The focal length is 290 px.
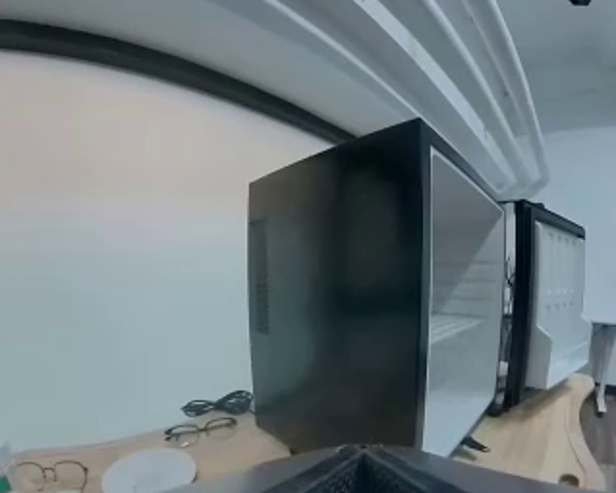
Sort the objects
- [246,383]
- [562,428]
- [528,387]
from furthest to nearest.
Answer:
[246,383], [528,387], [562,428]

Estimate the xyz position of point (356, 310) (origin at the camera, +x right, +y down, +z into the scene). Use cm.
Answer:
(5.6, 7.5, 33.5)

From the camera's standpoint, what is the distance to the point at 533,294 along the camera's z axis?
50.1 centimetres

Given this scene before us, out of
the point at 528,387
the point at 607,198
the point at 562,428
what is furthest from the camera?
the point at 607,198

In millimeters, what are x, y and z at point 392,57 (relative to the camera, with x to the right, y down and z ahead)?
(341, -845, 1179)

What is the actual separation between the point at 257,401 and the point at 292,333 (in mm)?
189

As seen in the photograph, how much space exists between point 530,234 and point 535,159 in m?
2.027

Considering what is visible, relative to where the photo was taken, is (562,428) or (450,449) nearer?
(450,449)

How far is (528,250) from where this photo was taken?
0.508m

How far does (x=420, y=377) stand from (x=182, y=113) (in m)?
1.055

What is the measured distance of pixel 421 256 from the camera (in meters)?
0.279

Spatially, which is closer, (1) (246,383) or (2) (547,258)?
(2) (547,258)

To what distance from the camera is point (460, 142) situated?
5.910 ft

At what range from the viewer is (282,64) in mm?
982

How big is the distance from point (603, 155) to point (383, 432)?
3.169m

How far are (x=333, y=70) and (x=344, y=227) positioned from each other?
0.896 meters

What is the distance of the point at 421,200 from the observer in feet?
0.933

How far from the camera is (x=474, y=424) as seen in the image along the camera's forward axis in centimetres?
40.4

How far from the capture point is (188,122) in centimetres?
97.0

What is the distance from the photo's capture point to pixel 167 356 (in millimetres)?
830

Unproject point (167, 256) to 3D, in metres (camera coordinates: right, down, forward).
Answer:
(-0.433, 0.020, 0.879)

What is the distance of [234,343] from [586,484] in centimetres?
101.9

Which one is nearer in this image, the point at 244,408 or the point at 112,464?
the point at 112,464
